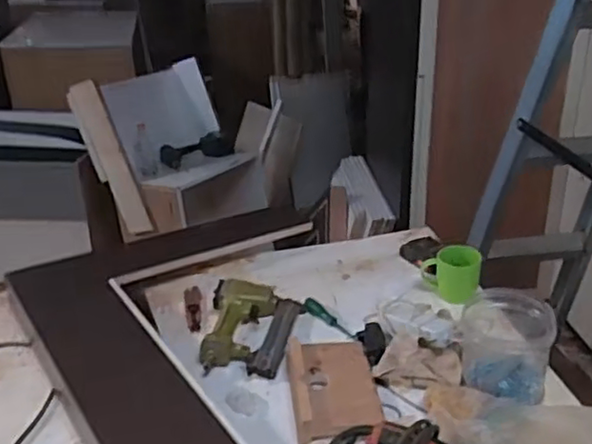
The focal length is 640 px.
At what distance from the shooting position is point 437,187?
255.0 centimetres

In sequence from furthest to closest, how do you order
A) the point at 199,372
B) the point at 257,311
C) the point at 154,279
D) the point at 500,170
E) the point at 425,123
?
the point at 425,123
the point at 500,170
the point at 154,279
the point at 257,311
the point at 199,372

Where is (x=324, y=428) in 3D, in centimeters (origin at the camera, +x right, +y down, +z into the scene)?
(4.5, 30.7, 96.2)

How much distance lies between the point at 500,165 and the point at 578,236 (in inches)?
19.09

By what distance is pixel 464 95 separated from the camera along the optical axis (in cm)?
238.4

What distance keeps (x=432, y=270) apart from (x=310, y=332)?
0.309 meters

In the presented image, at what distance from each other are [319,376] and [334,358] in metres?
0.059

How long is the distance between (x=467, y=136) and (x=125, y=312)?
163.8 cm

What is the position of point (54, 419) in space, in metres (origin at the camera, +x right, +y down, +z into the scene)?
(-0.373, 0.311, 1.076)

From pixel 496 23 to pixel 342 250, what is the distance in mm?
1212

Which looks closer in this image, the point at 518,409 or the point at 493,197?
the point at 518,409

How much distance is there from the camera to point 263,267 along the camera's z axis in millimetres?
1511

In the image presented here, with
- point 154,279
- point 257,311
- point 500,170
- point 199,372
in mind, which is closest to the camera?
point 199,372

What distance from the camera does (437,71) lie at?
2.358 m

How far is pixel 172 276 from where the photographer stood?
4.851 ft

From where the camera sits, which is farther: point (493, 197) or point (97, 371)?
point (493, 197)

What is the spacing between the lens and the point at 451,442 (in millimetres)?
931

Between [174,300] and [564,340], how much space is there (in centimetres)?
191.5

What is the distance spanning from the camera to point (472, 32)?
2283mm

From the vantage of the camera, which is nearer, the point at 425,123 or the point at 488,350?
the point at 488,350

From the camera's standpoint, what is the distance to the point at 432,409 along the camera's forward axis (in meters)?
0.984

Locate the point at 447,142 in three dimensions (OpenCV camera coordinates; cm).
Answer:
(59.8, -31.4, 247.0)

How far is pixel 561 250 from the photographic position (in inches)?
81.99
